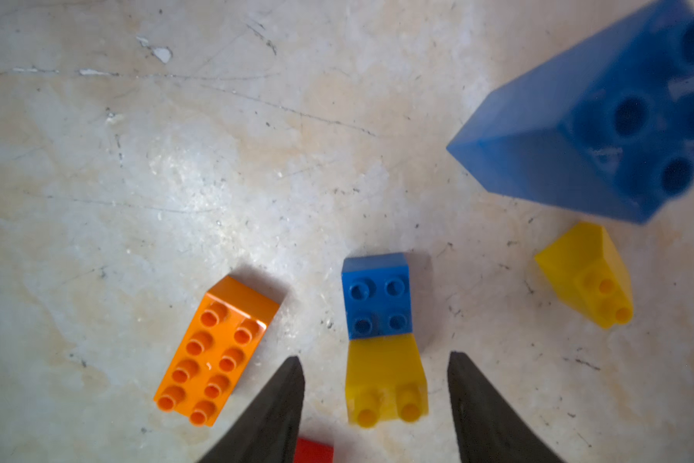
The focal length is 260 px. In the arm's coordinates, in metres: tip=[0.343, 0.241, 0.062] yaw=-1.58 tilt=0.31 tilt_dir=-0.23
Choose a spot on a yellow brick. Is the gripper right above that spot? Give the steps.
Yellow brick: pixel (382, 378)
Spot straight below the gripper: (371, 337)
Offset right in the picture ≈ 0.003 m
Offset up in the picture ≈ -0.006 m
Picture right, in the arm's axes = (cos(yaw), sin(yaw)) = (cos(-1.58), sin(-1.58)) = (-0.009, -1.000)
Picture up, in the arm's axes = (-sin(yaw), cos(yaw)) = (1.000, -0.009)
Move = offset right × picture right + offset up × picture up = 0.003 × (-0.009, -1.000) + (-0.006) × (1.000, -0.009) = (-0.006, -0.003) m
New position = tip + move = (0.343, 0.241) + (-0.006, -0.003) = (0.337, 0.238) m
Distance to move = √((-0.006)² + (-0.003)²) = 0.007 m
Lined up (within 0.02 m)? 0.007 < 0.02, so yes
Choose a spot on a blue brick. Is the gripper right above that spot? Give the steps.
Blue brick: pixel (376, 300)
Spot straight below the gripper: (371, 337)
Offset right in the picture ≈ 0.003 m
Offset up in the picture ≈ 0.014 m
Picture right, in the arm's axes = (cos(yaw), sin(yaw)) = (cos(-1.58), sin(-1.58)) = (-0.009, -1.000)
Picture up, in the arm's axes = (-sin(yaw), cos(yaw)) = (1.000, -0.009)
Move = offset right × picture right + offset up × picture up = 0.003 × (-0.009, -1.000) + 0.014 × (1.000, -0.009) = (0.014, -0.003) m
New position = tip + move = (0.343, 0.241) + (0.014, -0.003) = (0.357, 0.238) m
Distance to move = √(0.014² + (-0.003)²) = 0.014 m
Lined up (within 0.02 m)? 0.014 < 0.02, so yes
